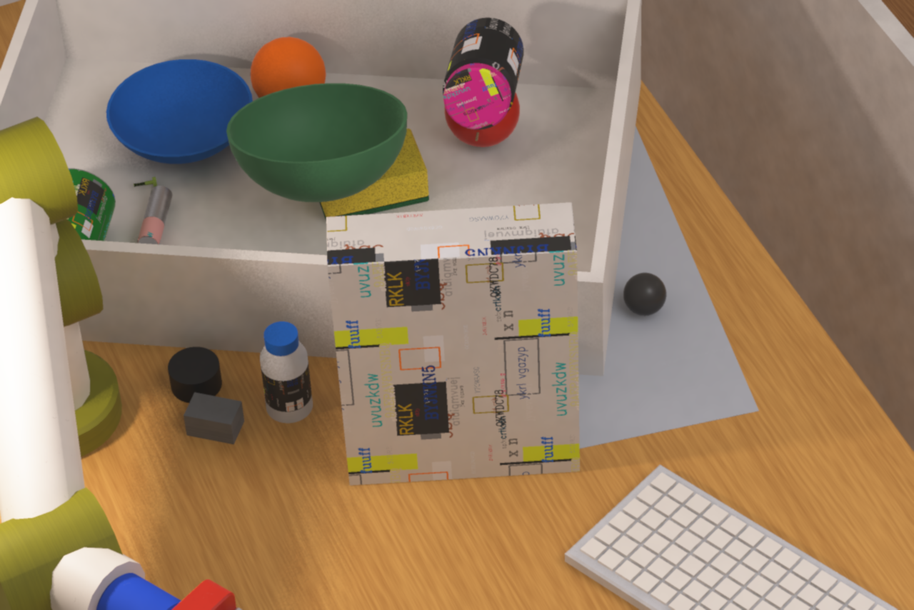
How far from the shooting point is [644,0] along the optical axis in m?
3.278

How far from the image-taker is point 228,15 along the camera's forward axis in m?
2.825

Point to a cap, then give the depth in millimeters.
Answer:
[194, 373], 2547 millimeters

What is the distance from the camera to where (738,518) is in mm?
2419

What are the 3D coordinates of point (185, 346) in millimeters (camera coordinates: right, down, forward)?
(-250, 38, 2605)

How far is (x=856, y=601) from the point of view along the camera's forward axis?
7.703 ft

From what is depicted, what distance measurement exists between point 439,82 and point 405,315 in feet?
1.856

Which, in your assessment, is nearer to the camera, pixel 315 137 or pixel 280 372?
pixel 280 372

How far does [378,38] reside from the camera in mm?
2821

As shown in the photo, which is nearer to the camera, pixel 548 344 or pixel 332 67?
pixel 548 344

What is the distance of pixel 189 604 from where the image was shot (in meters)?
2.165

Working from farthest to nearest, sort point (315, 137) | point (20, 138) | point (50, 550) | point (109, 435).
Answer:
point (315, 137) → point (109, 435) → point (20, 138) → point (50, 550)

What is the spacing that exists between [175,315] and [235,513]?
21.6 centimetres

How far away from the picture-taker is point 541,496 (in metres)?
2.463

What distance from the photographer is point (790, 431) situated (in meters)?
2.504

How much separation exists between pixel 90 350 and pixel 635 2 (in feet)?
2.050

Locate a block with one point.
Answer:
(213, 418)

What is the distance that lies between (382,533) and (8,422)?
36.2 cm

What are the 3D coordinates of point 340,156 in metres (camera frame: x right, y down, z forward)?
(-0.111, -0.142, 2.707)
